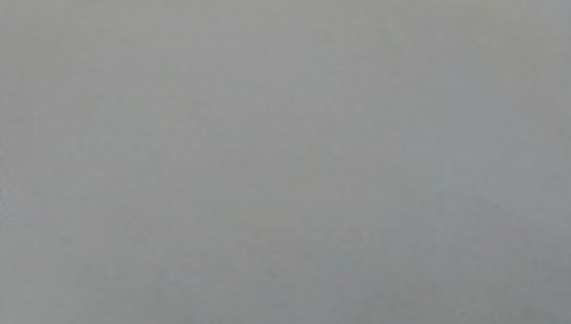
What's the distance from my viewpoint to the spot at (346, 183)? Approx. 19.3 centimeters.
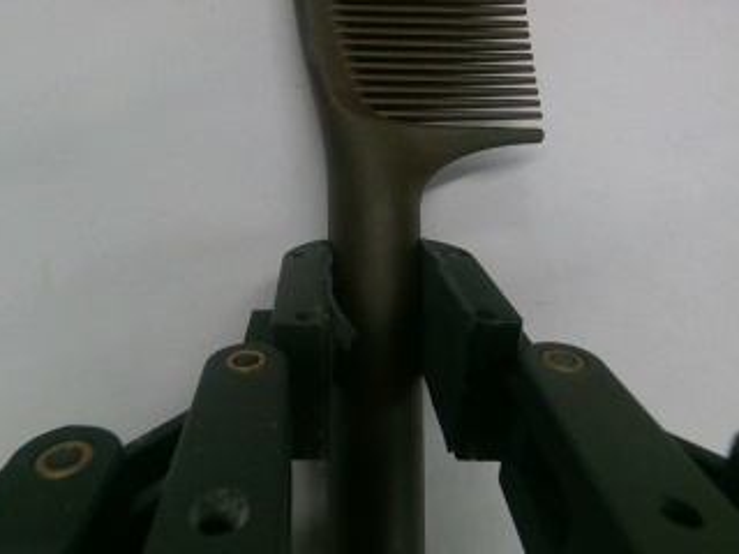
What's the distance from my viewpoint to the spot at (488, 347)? Approx. 7.1 centimeters.
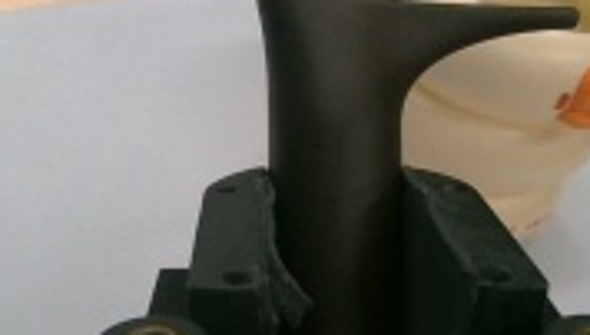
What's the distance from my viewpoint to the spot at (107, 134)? Approx. 29.9 centimeters.
